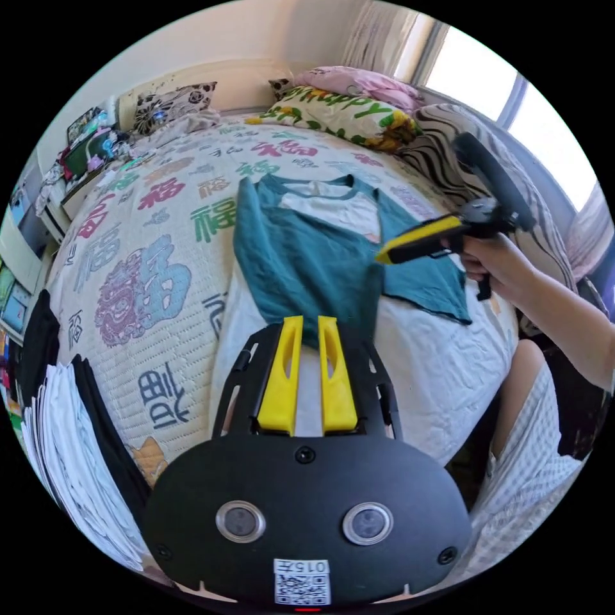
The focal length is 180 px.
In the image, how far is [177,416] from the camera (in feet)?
0.471

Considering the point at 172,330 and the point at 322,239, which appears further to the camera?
the point at 322,239

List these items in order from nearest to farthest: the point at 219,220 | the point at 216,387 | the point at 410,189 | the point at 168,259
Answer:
the point at 216,387 < the point at 168,259 < the point at 219,220 < the point at 410,189

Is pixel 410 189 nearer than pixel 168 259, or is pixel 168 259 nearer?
pixel 168 259

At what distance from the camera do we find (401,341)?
219 mm

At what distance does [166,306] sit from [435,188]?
1006 mm

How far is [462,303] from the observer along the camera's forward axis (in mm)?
268

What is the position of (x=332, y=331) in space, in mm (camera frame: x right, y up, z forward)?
(13, -10, 107)

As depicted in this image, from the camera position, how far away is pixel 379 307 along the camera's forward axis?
232 mm

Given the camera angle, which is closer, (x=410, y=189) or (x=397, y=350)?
(x=397, y=350)

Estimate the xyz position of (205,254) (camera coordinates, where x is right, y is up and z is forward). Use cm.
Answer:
(-15.2, 8.7, 22.5)

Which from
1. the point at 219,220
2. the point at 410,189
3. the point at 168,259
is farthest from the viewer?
the point at 410,189

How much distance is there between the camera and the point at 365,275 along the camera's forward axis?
245 mm

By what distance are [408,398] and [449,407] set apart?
0.269 ft

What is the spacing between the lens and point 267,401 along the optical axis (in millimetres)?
68

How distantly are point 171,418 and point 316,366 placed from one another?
6.94 inches

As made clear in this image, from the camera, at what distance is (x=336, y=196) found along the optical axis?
31.3 centimetres

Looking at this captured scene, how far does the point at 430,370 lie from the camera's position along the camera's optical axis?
0.209 metres

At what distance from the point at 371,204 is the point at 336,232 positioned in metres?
0.155

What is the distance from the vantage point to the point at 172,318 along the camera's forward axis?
0.181 m

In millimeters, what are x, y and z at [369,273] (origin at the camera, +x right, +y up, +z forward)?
(84, 58, 247)

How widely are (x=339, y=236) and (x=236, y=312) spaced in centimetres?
18.9

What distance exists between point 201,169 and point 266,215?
322 mm
